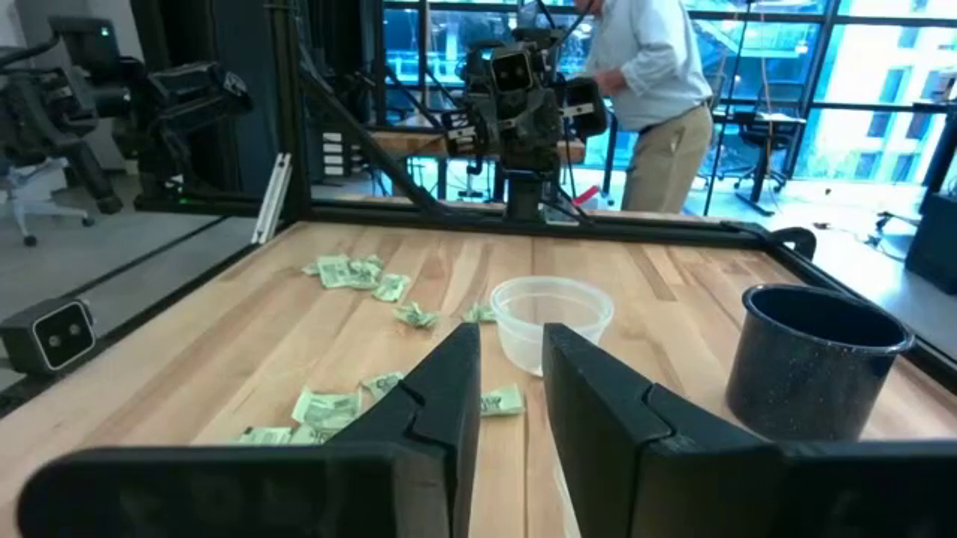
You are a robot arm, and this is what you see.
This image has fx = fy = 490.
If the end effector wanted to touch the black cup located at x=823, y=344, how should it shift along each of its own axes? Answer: right by 8.1 in, then down by 3.8 in, then forward by 6.7 in
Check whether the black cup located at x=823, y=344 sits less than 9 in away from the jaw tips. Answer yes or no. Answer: no
